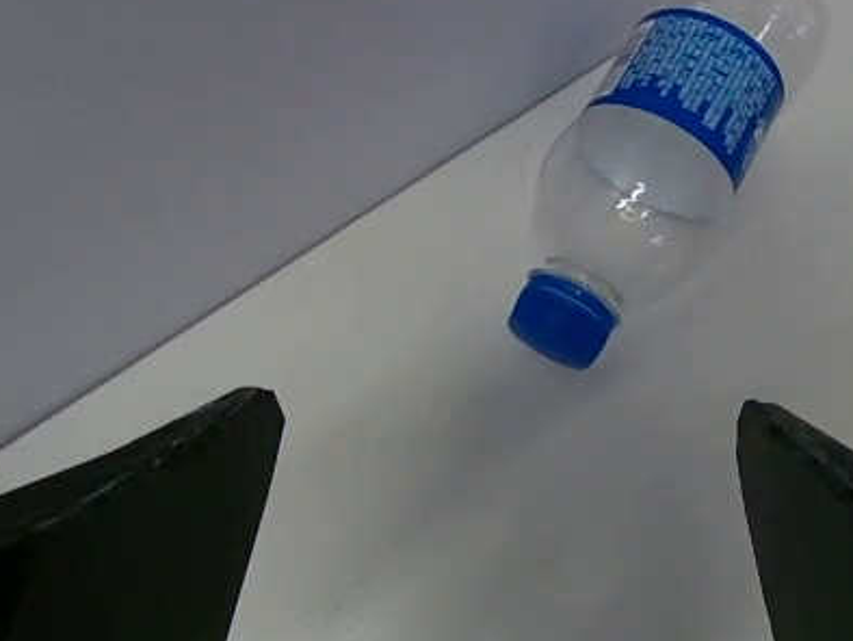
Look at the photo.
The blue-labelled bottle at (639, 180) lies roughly 130 mm from the fingertips.
